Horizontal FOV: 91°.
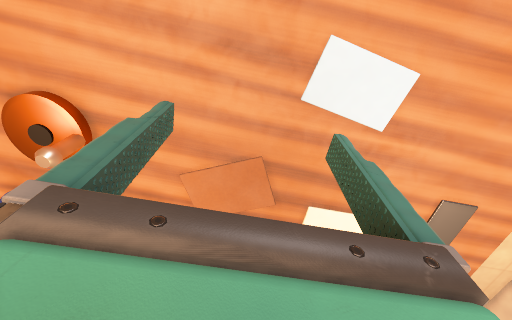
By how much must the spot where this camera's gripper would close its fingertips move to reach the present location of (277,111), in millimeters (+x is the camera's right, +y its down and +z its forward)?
(30, -41, 125)

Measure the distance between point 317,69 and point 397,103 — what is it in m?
0.112

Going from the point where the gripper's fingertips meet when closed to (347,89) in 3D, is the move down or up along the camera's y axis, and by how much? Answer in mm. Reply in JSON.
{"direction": "up", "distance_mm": 64}

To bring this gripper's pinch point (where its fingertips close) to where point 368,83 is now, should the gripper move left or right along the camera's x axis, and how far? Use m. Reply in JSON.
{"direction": "right", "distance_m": 0.139}

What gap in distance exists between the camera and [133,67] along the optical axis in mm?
312

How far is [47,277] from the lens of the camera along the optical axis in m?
0.051

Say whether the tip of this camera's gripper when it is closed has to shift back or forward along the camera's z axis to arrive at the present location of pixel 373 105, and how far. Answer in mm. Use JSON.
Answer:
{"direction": "forward", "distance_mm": 114}

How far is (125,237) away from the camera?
6.4 centimetres

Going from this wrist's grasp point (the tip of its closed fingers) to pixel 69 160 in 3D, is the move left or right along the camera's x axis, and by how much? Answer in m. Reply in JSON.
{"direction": "left", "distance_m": 0.075}

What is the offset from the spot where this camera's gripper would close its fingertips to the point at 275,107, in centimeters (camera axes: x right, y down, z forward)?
(2.7, -4.6, 12.3)

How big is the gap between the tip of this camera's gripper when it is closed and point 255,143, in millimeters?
148

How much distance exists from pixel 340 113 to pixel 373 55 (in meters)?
0.075

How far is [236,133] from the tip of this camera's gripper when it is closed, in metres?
0.145

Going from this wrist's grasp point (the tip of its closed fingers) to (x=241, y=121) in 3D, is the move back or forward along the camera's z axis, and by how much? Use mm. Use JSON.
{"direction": "forward", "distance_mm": 134}

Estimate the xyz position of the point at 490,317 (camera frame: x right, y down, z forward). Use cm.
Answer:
(5.8, 3.9, 6.3)

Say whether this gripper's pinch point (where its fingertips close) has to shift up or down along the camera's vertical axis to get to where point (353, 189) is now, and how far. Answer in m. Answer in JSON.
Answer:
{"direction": "down", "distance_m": 0.041}

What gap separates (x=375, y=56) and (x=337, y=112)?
75mm

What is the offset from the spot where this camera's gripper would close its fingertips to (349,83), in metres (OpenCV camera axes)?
(0.116, -0.071, 0.102)

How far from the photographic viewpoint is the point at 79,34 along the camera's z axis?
29.6 centimetres

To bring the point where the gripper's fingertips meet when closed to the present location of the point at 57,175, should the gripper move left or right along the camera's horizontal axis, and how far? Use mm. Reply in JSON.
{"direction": "left", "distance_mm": 73}
